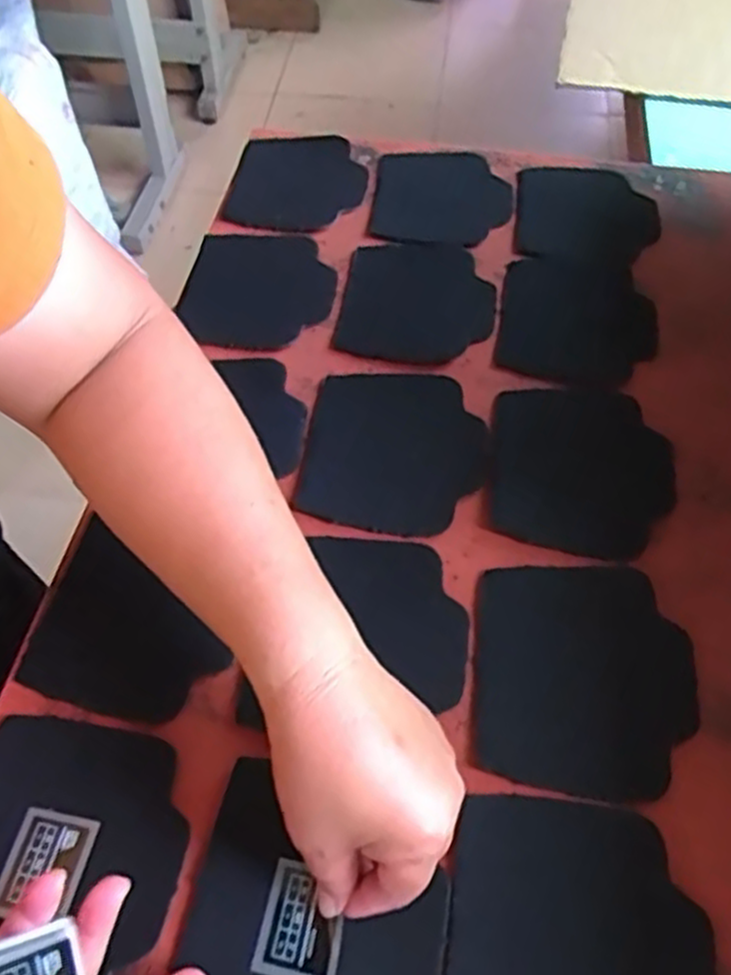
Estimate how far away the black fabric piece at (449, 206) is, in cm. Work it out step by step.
Endpoints: (373, 199), (513, 199)
Real span ≈ 12.1 cm
Apparent span = 513 - 373 = 140 px
Focal length ≈ 760 px
Depth = focal length × real span / apparent span = 760 × 12.1 / 140 = 65.7 cm
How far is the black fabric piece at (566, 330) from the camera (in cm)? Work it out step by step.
Endpoints: (498, 327), (658, 327)
Real span ≈ 12.1 cm
Apparent span = 658 - 498 = 160 px
Depth = focal length × real span / apparent span = 760 × 12.1 / 160 = 57.5 cm
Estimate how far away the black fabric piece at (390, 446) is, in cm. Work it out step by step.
Endpoints: (302, 459), (485, 457)
Real span ≈ 12.3 cm
Apparent span = √((485 - 302)² + (459 - 457)²) = 183 px
Depth = focal length × real span / apparent span = 760 × 12.3 / 183 = 51.1 cm
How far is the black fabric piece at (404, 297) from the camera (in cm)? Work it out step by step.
Endpoints: (340, 304), (496, 304)
Real span ≈ 12.0 cm
Apparent span = 496 - 340 = 156 px
Depth = focal length × real span / apparent span = 760 × 12.0 / 156 = 58.5 cm
